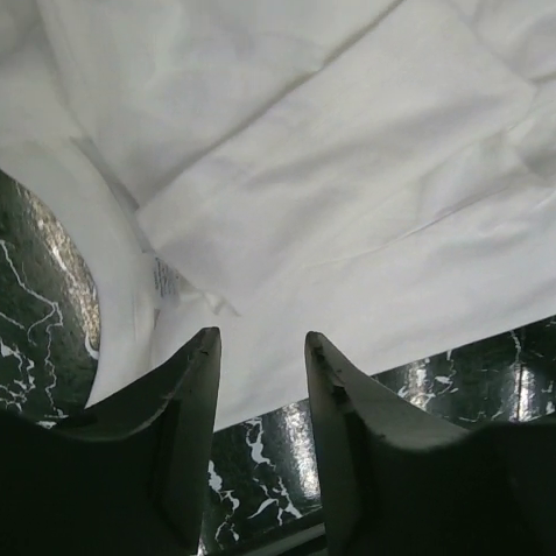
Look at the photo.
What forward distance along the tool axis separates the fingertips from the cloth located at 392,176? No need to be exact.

roughly 110 millimeters

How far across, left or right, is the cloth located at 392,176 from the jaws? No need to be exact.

right by 65 millimeters

